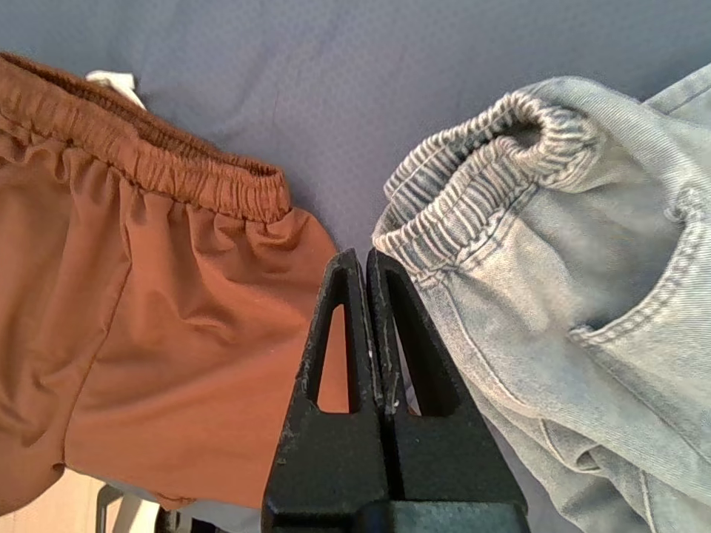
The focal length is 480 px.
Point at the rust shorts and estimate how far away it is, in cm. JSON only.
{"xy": [126, 278], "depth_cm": 38.8}
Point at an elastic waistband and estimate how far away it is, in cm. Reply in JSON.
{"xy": [67, 108], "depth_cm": 38.5}
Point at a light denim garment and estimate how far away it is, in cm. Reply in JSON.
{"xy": [586, 228], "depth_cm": 30.2}
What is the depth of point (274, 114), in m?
0.399
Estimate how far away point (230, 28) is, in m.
0.402
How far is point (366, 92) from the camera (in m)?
0.382
